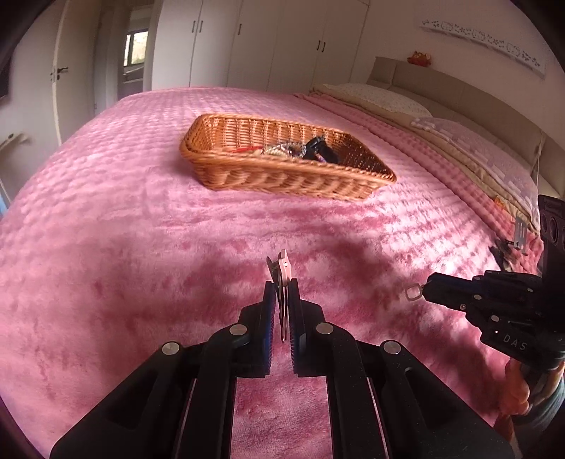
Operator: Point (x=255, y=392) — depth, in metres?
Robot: ~0.107 m.
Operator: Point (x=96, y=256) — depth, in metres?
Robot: ~0.145 m.
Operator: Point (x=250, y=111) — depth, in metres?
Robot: ~0.624 m.
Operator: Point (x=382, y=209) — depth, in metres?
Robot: ~0.317 m.
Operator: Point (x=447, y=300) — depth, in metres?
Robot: ~0.128 m.
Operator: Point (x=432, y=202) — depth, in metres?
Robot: ~0.406 m.
